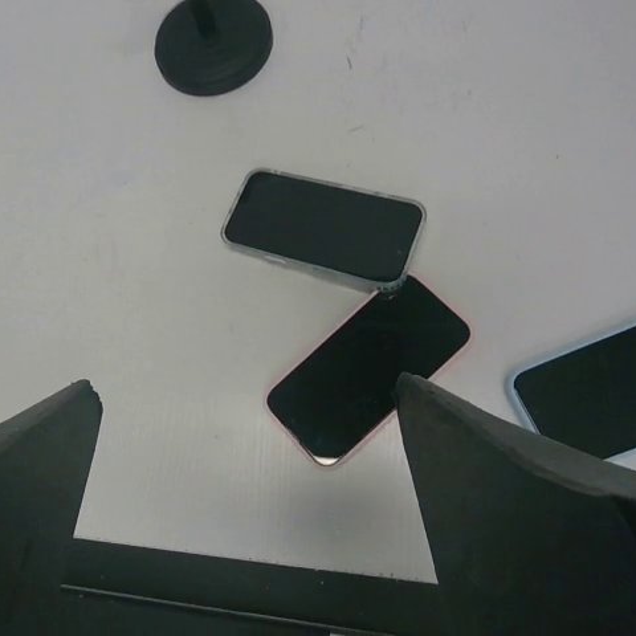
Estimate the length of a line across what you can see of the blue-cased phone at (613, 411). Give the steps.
Real size ≈ 7.6 cm
Endpoints: (586, 342), (631, 456)
Size in the image = sqrt((631 - 586)^2 + (456 - 342)^2) = 123 px
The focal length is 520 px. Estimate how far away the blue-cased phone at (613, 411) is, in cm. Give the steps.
Distance from the camera = focal length * real size / size in the image = 520 * 7.6 / 123 = 32.1 cm
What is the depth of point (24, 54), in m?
0.52
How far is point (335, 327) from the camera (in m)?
0.39
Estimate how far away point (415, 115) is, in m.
0.42
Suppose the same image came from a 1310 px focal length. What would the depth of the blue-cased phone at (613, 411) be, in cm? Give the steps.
Distance from the camera = focal length * real size / size in the image = 1310 * 7.6 / 123 = 80.9 cm
